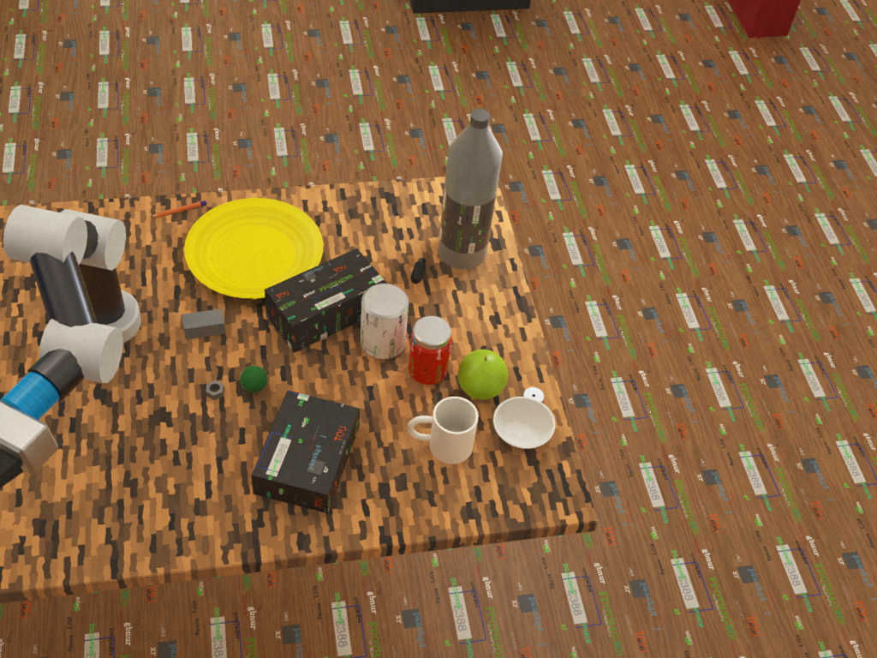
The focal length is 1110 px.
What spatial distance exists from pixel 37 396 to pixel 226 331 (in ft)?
1.460

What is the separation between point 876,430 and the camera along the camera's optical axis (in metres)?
2.685

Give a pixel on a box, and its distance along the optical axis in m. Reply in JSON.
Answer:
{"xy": [320, 299], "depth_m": 1.792}

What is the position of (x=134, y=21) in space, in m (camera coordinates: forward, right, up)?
(3.466, -0.948, 0.956)

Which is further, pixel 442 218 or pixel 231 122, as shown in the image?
pixel 231 122

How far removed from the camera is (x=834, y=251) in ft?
10.036

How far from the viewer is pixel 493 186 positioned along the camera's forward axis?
1819mm

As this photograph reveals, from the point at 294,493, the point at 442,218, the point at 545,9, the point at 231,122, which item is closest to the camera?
the point at 294,493

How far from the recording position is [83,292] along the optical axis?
4.908 feet

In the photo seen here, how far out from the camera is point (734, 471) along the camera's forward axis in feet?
8.465

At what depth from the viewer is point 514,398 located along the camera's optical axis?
175.0 centimetres

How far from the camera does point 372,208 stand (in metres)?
2.029

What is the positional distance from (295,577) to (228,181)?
1.207 metres

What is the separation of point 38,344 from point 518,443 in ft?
2.560

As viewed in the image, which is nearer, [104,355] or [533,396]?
[104,355]

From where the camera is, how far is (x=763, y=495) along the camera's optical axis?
8.349ft

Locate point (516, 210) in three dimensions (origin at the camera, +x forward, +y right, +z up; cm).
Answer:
(306.8, 21.4, 32.7)

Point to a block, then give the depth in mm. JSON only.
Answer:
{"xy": [203, 324], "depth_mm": 1797}

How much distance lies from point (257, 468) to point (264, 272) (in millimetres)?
426
